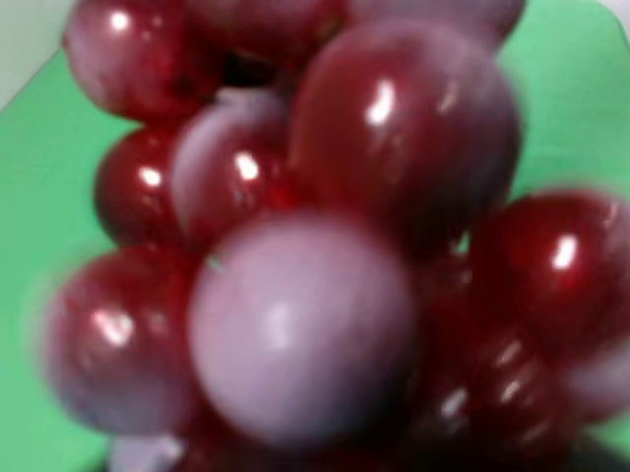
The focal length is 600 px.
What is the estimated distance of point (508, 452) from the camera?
2.99 inches

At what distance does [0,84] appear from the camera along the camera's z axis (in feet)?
1.669

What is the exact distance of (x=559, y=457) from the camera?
0.076 meters
